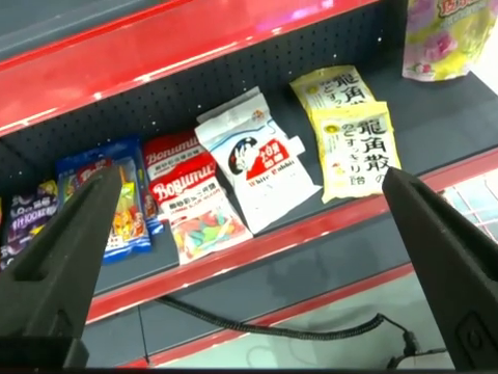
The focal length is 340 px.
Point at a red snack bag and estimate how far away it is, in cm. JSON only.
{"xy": [210, 229], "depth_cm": 56.8}
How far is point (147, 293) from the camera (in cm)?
57.9
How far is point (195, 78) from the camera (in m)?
0.64
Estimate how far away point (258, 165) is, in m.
0.58
